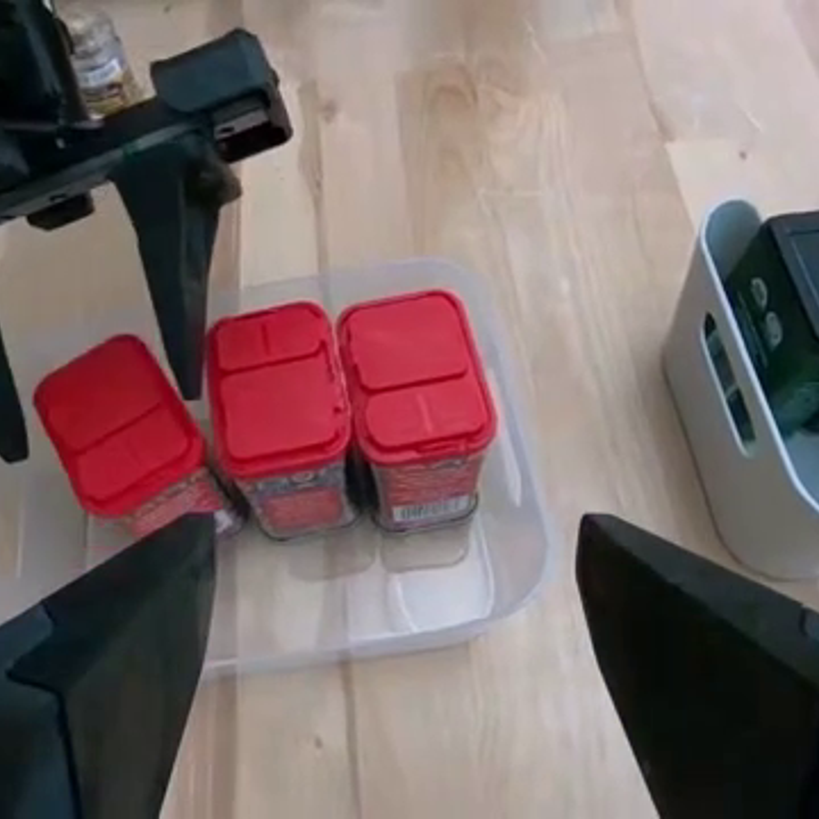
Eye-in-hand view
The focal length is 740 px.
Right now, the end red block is 17.0 cm from the gripper tips.
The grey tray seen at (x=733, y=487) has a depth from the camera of 28.1 cm.
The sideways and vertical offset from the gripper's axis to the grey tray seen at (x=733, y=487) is 14.4 cm to the right and 6.9 cm down.
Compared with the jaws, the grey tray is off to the right.
